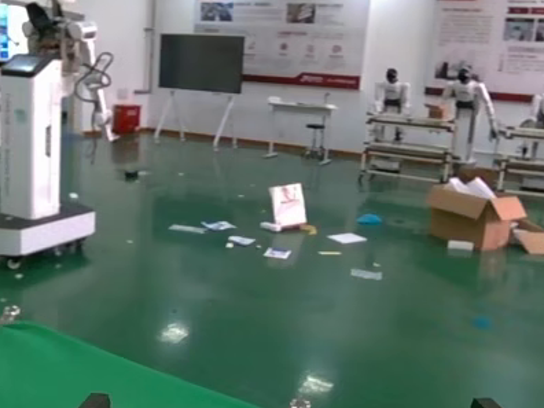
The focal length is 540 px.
Roughly how far is the spot at pixel x=26, y=87 from the spot at pixel x=502, y=77 in the actual scene (meters)? -> 6.5
depth from camera for the spot at pixel x=502, y=77
[meters] -> 7.5
need distance the spot at pixel x=70, y=368 to the spot at pixel x=426, y=87
[meters] -> 7.7
From the spot at pixel x=171, y=239, how far is the spot at pixel x=379, y=70 (meters)? -> 5.3
